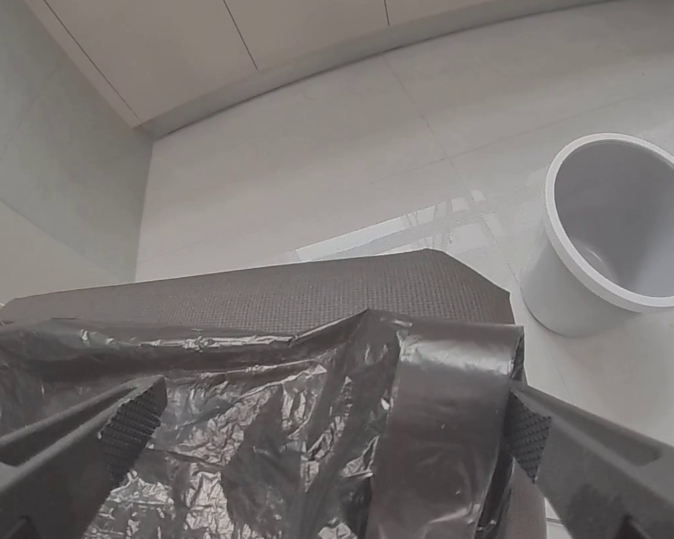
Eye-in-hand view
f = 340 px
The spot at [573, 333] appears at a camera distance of 482mm.
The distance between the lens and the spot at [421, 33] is 852mm.
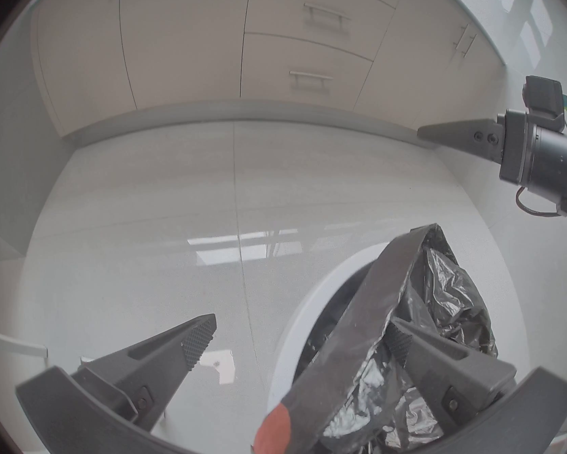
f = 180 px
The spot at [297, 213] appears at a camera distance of 445mm.
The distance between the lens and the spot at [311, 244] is 405mm.
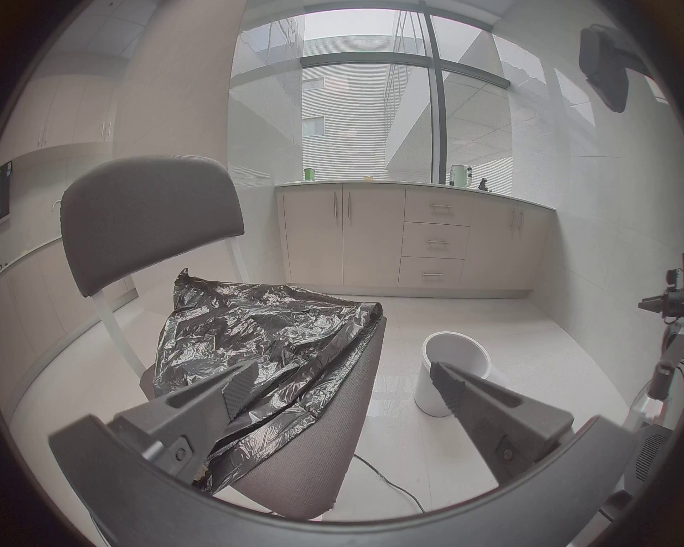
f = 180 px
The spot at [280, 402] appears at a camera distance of 182mm.
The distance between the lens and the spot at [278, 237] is 1158mm.
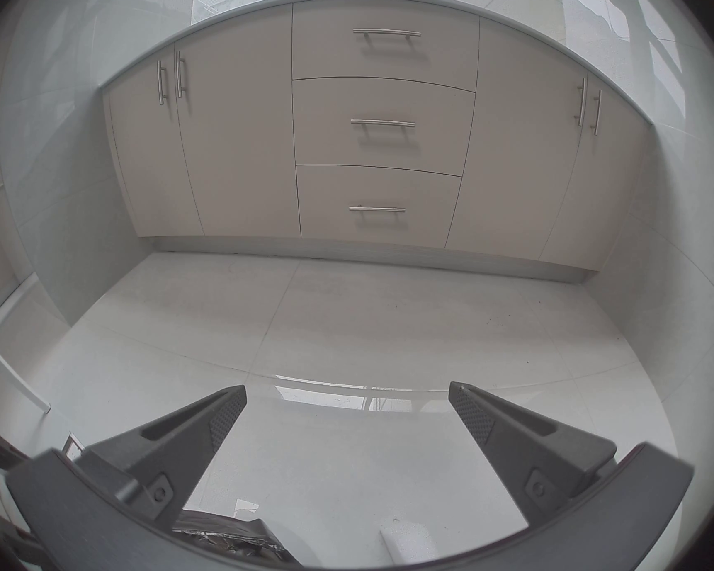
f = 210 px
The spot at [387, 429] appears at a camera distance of 338mm.
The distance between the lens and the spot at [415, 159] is 491mm.
